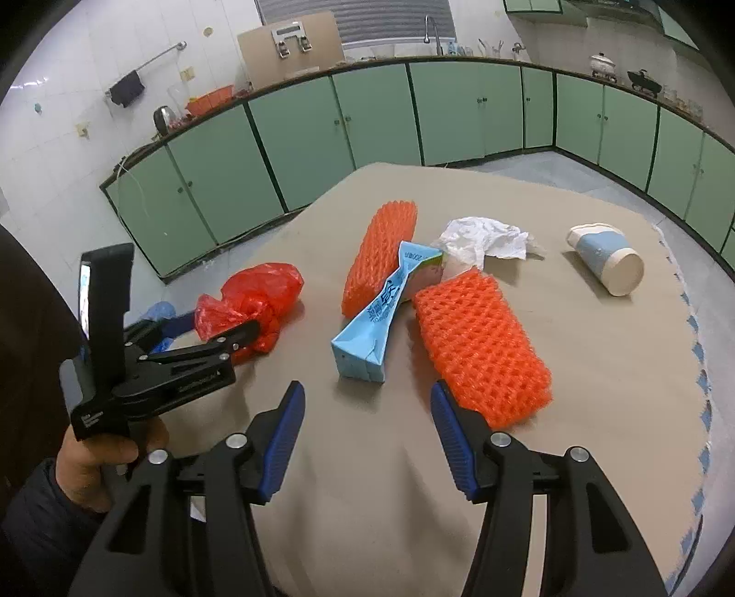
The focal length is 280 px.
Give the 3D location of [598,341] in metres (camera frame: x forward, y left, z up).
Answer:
(0.178, -0.195, -0.025)

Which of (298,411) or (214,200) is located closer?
(298,411)

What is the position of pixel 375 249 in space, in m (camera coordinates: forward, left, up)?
(0.228, -0.007, 0.052)

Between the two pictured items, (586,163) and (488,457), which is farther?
(586,163)

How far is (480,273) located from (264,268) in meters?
0.183

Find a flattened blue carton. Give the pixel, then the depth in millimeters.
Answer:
(381, 308), 189 millimeters

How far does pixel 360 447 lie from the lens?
175 mm

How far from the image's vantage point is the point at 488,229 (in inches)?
9.91

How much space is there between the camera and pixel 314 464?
0.172 meters

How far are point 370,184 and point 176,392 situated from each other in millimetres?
420

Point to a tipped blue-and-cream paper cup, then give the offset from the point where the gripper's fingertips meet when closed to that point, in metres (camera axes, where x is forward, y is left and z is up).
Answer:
[607,257], offset (0.058, -0.221, 0.087)

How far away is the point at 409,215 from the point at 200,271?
153.5cm

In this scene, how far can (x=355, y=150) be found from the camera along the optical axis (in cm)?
137.4

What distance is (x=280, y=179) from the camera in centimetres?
133.9

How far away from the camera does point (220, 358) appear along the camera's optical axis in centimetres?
15.9

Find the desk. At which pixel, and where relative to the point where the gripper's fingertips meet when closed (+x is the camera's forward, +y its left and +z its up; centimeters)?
[368, 528], offset (0.8, 0.1, -9.7)

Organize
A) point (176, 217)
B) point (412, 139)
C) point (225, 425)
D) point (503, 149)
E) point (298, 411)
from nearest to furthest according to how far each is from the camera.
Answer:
point (298, 411)
point (225, 425)
point (176, 217)
point (412, 139)
point (503, 149)

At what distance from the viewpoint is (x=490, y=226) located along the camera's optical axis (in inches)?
9.99

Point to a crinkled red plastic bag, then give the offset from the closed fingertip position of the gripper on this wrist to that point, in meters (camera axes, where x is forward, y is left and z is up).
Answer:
[253, 294], offset (0.100, 0.099, 0.052)

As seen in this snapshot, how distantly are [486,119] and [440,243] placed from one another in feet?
5.997

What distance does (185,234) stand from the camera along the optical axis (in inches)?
51.09
